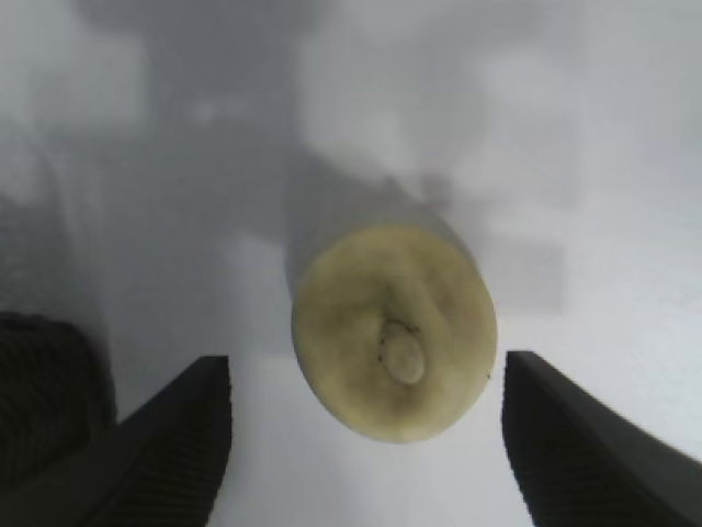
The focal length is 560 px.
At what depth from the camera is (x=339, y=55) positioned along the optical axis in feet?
0.57

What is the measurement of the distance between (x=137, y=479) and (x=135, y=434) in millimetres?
12

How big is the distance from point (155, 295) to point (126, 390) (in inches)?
1.40

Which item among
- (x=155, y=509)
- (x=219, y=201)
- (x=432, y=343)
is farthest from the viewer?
(x=219, y=201)

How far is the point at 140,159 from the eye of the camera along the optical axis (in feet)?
0.62

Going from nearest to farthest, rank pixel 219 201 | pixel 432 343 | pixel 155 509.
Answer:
1. pixel 155 509
2. pixel 432 343
3. pixel 219 201

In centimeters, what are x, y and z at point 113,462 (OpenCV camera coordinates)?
(-3.3, 2.9, 7.9)

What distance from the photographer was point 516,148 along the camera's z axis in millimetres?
165

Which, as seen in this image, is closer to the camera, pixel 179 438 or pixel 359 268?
pixel 179 438

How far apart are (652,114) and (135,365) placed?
18.0 centimetres

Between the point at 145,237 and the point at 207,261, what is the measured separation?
24 millimetres

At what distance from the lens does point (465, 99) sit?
0.17 meters

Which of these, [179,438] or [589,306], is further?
[589,306]

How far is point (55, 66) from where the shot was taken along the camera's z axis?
19.3cm

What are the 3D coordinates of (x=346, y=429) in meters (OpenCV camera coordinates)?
(-0.003, 0.058, 0.183)

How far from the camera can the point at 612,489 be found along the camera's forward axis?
7.5 centimetres

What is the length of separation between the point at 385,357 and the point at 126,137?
0.11 m

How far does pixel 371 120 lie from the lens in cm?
17.3

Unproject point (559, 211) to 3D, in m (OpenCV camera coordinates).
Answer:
(0.060, -0.012, 0.164)

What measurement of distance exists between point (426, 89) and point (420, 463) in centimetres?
11.6

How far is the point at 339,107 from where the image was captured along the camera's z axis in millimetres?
174

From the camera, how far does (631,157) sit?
0.523 ft

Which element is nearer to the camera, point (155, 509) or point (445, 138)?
point (155, 509)
